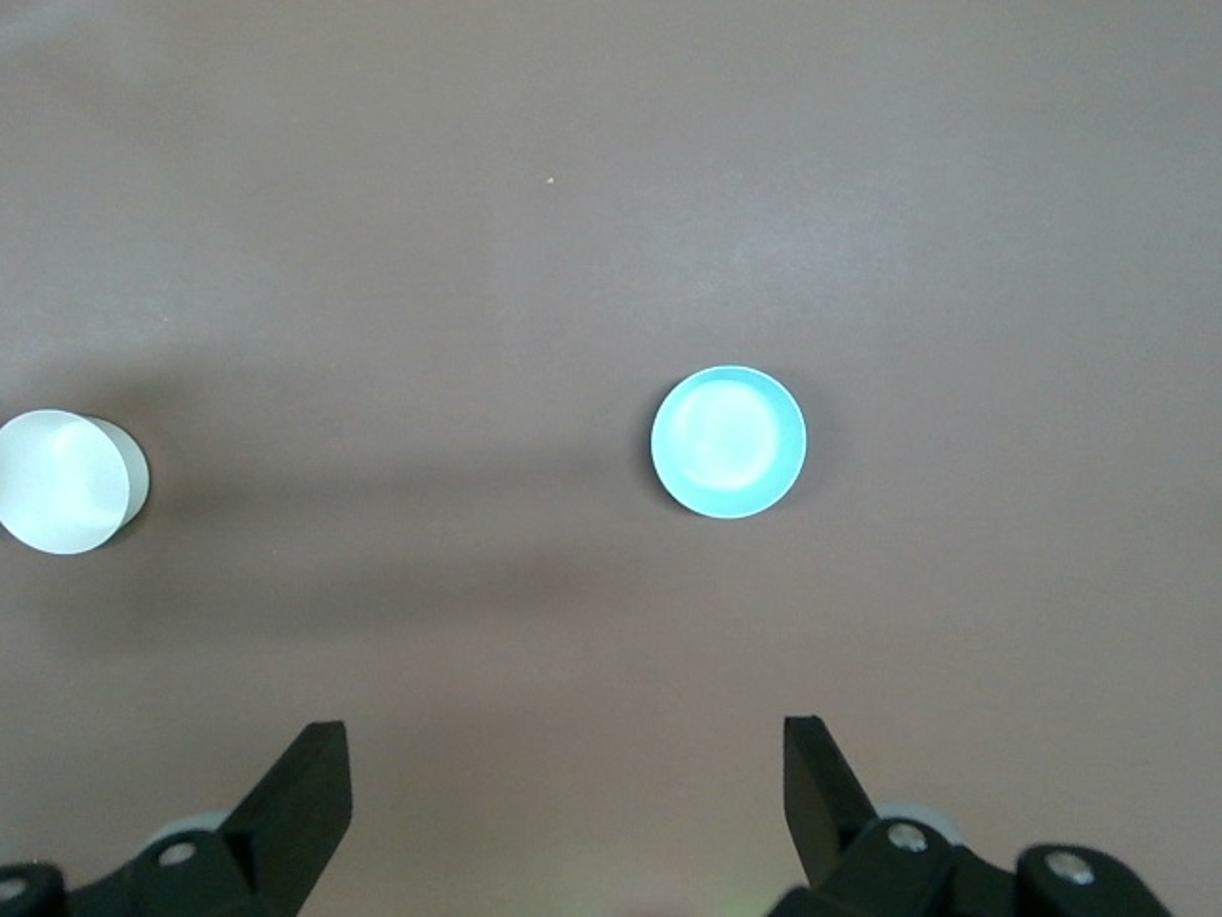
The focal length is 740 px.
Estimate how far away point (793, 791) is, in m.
0.140
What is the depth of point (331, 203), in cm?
59.5
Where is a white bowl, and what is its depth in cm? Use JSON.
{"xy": [69, 482], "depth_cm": 59.8}
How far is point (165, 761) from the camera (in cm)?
68.0
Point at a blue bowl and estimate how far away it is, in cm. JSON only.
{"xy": [728, 440], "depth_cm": 61.3}
